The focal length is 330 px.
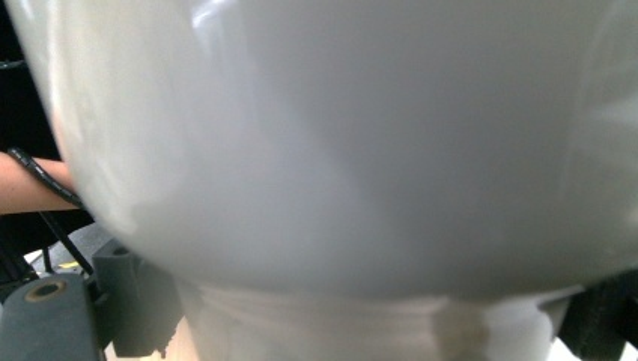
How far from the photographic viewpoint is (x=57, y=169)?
37.9 centimetres

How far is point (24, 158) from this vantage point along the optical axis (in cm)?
36.8

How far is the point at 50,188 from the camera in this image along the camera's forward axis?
369 mm

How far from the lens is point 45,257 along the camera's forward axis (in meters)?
1.428
